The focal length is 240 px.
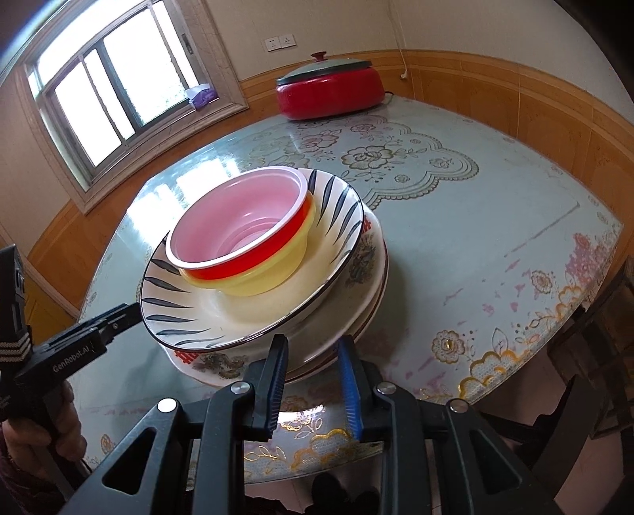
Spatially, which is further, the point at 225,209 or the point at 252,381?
the point at 225,209

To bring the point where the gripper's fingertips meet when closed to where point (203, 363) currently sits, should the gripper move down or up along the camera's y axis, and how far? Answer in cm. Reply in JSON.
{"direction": "down", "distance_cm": 2.0}

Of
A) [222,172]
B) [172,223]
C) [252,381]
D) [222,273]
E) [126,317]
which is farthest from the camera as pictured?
[222,172]

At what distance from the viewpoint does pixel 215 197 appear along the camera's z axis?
0.192 metres

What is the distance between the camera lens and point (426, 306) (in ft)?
0.586

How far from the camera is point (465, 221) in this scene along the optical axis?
8.70 inches

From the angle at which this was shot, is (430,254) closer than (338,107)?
Yes

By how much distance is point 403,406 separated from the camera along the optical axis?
0.065 metres

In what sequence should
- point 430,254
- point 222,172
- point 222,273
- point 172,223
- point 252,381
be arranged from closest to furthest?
1. point 252,381
2. point 222,273
3. point 430,254
4. point 172,223
5. point 222,172

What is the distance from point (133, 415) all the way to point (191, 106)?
5.182ft

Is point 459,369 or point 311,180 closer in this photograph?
point 459,369

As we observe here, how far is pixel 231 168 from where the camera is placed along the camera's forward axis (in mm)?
486

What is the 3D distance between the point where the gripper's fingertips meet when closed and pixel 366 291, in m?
0.042

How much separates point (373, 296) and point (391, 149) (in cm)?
33.4

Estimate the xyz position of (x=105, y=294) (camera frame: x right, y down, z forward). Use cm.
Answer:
(-38.3, 3.4, 33.3)

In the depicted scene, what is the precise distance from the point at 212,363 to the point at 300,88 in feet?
2.146

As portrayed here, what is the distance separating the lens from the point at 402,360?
0.520ft

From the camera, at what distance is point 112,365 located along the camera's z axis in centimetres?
22.3

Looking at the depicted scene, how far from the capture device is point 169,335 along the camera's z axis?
0.435ft

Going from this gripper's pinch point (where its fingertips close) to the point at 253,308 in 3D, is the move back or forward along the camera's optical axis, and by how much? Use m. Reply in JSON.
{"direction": "forward", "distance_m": 0.039}

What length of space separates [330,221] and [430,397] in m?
0.143

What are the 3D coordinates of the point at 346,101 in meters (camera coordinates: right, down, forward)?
(0.091, -0.455, 0.510)

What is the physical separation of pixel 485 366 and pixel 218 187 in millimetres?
258

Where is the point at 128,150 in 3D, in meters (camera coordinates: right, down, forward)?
(-1.211, -0.834, 1.110)

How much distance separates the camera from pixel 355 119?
0.507m

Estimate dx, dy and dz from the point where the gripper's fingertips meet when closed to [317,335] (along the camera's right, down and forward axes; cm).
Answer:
(0.2, -0.5, -0.1)

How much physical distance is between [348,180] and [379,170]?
50 mm
